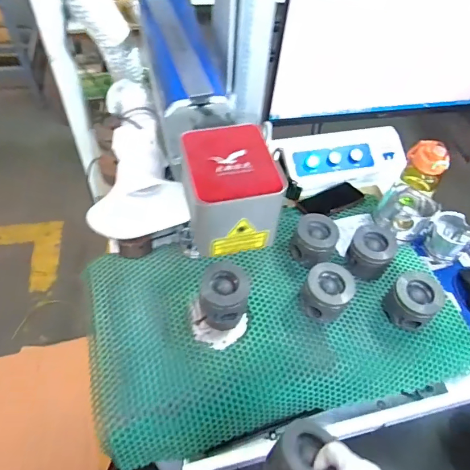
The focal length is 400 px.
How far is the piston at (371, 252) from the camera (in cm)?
83.2
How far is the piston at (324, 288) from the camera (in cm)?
76.9
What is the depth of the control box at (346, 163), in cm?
106.1
